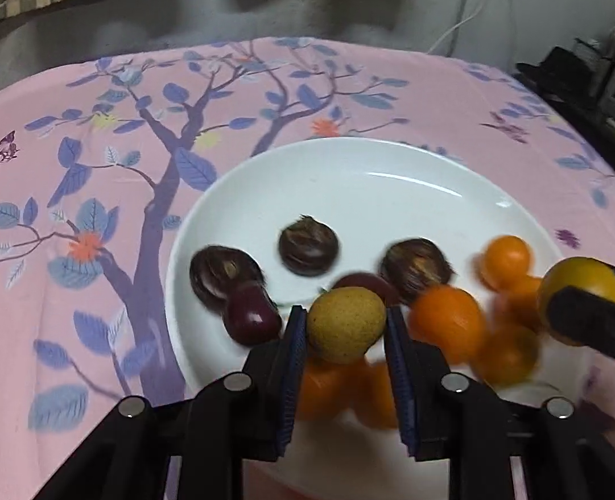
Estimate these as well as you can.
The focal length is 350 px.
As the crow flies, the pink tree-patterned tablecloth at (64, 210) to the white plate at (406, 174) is 0.27 meters.
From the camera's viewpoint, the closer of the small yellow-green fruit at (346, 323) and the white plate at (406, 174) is the small yellow-green fruit.
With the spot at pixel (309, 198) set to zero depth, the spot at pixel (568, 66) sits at 0.53 meters.
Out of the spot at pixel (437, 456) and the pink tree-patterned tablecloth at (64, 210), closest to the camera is the spot at pixel (437, 456).
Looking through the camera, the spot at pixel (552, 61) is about 0.82 meters away.
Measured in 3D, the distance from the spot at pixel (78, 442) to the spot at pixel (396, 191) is 0.27 meters.
